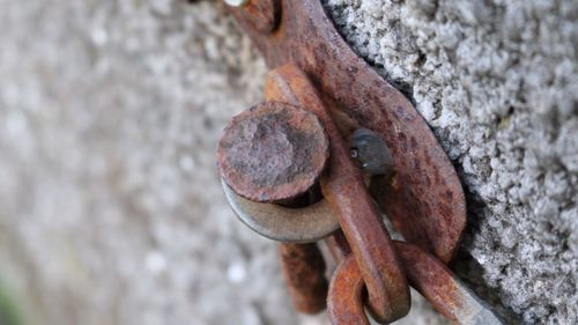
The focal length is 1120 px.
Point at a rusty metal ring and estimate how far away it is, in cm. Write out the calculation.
Position in the image: (284, 219)
Opposite edges: (229, 204), (336, 229)
Apparent size = sqrt((336 - 229)^2 + (229 - 204)^2) = 110 px
Actual size ≈ 2.3 cm
Distance from the camera = focal length * actual size / apparent size = 1120 * 2.3 / 110 = 23.4 cm
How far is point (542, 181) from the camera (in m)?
0.215
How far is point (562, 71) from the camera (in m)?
0.201
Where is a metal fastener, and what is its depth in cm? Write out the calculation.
Position in the image: (273, 152)
Opposite edges: (219, 167), (327, 138)
Apparent size = sqrt((327 - 219)^2 + (167 - 138)^2) = 112 px
Actual size ≈ 2.2 cm
Distance from the camera = focal length * actual size / apparent size = 1120 * 2.2 / 112 = 22.0 cm
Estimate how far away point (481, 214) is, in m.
0.231
